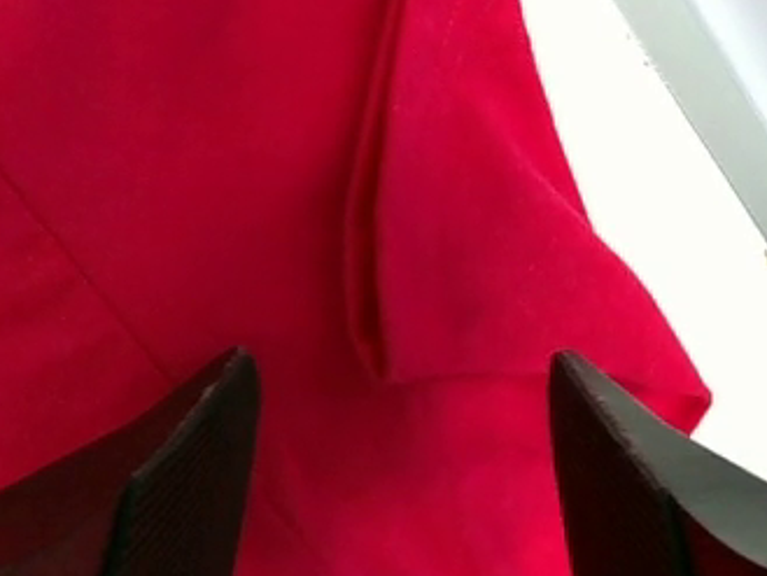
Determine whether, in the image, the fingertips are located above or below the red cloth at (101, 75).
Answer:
below
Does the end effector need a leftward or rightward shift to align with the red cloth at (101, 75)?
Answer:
left
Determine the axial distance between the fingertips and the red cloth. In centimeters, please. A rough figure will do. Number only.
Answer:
3
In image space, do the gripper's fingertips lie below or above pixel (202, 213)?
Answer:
below
